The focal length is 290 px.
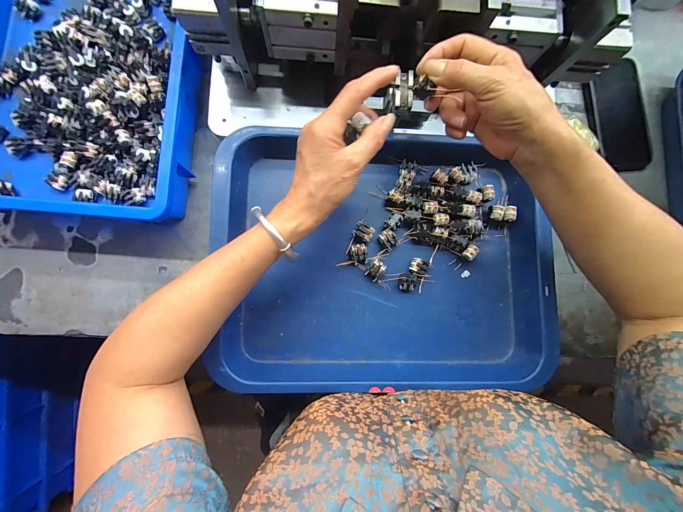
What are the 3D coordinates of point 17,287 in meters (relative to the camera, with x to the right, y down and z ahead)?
(-0.409, 0.039, 0.362)

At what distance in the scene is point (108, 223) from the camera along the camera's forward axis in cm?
37.3

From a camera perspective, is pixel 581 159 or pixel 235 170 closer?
pixel 581 159

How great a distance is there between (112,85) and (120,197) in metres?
0.131

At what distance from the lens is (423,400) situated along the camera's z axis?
267 millimetres

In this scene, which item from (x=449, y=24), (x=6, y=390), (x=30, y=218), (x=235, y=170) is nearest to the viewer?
(x=449, y=24)

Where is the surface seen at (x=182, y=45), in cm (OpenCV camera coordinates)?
(-17.4, -23.0, 31.4)

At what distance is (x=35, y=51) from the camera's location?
1.159 ft

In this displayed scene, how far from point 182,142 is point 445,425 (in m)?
0.399

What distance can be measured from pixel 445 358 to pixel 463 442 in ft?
0.488

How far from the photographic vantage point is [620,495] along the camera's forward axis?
167 millimetres

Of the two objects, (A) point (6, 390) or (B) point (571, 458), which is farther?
(A) point (6, 390)

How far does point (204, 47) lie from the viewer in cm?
29.6

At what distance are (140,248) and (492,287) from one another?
455mm

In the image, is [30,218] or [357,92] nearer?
[357,92]

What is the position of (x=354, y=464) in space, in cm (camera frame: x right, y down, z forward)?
(0.9, 14.1, 19.4)

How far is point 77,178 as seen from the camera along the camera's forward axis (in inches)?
14.05

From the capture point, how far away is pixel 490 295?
364mm

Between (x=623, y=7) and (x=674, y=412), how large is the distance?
0.322 m

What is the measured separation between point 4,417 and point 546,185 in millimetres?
937

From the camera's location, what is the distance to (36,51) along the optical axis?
0.355 m

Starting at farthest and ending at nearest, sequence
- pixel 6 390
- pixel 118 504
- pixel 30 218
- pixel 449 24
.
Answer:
pixel 6 390, pixel 30 218, pixel 449 24, pixel 118 504

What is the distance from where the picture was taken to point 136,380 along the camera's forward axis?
21.3 centimetres
